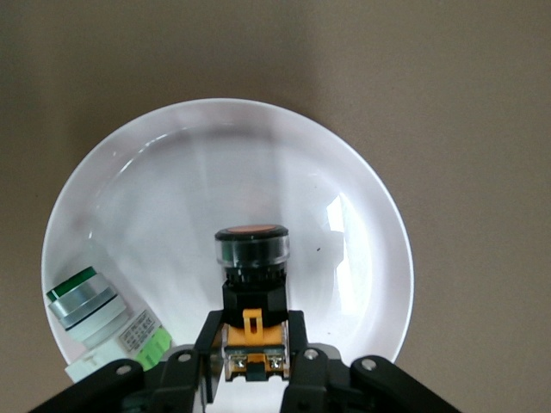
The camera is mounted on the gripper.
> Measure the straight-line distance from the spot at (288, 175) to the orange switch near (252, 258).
about 0.049 metres
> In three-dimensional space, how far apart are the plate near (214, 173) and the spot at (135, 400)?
about 0.103 metres
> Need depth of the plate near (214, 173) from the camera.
about 0.170 metres
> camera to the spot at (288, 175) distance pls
about 0.170 metres
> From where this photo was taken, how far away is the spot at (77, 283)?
about 0.157 metres
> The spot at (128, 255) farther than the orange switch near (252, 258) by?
about 0.033 metres
